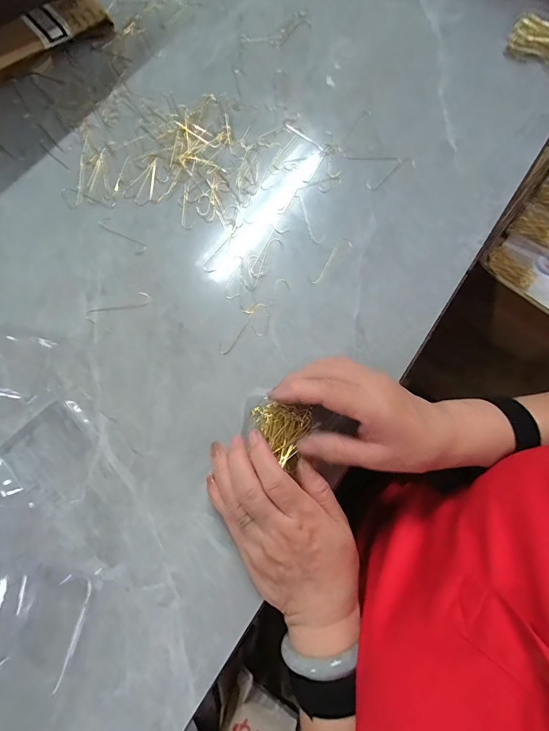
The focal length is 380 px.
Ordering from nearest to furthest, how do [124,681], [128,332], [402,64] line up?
1. [124,681]
2. [128,332]
3. [402,64]

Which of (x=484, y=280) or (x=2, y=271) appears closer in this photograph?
(x=2, y=271)

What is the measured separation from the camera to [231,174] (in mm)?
415

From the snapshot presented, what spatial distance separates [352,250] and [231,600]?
33.2cm

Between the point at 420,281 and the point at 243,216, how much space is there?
193 millimetres

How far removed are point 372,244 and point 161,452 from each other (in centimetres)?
28.6

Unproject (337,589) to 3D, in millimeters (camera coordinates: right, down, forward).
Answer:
(45, 161, 286)

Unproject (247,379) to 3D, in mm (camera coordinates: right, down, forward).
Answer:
(-25, 12, 352)

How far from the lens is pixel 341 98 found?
1.452 feet

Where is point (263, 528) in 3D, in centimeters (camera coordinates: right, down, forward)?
(-0.8, 11.6, 28.0)

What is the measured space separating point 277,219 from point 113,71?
1.000ft

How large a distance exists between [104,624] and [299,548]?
16.9 cm

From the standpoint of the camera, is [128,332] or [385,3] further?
[385,3]

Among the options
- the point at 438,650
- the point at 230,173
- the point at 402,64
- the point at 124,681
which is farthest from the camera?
the point at 402,64

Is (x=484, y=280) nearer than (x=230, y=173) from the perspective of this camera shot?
No

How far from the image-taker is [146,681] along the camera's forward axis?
0.295 metres

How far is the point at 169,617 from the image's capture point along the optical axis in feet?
1.001

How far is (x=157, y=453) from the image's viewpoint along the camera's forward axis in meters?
0.336

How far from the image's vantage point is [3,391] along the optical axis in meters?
0.353

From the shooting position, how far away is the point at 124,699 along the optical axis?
0.292 m

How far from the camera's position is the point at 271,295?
37.5 cm

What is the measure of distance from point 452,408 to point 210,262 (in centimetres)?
26.0

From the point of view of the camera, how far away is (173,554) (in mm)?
316
